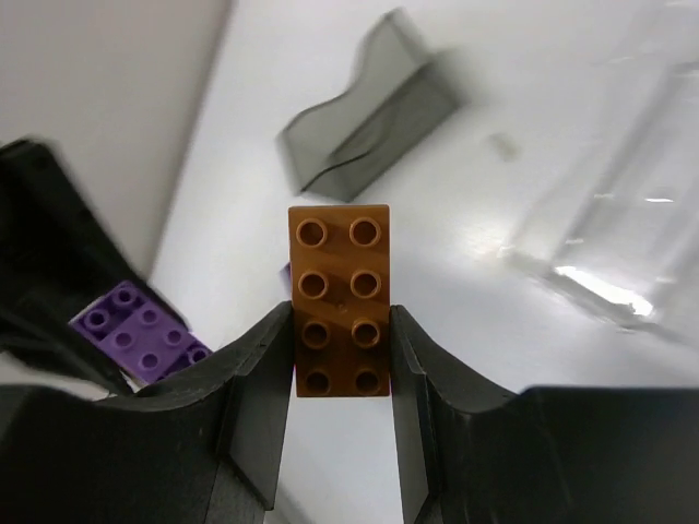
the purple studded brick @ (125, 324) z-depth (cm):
20.5
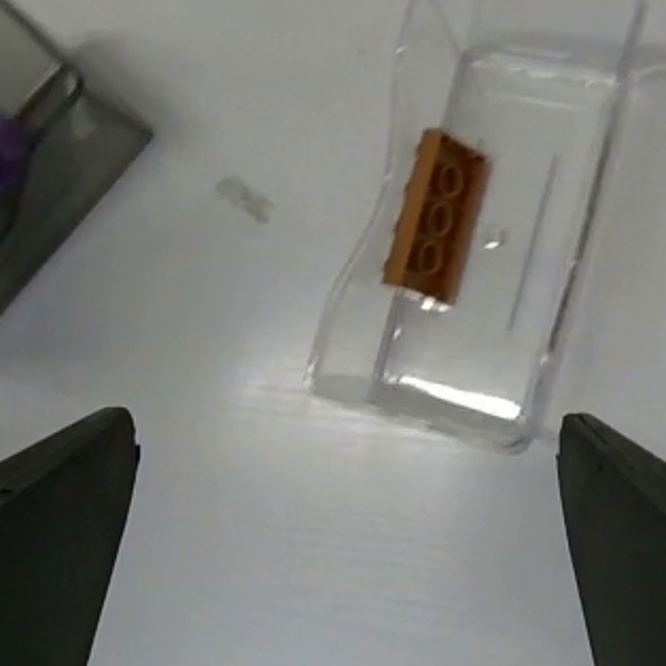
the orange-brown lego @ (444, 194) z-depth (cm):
32.8
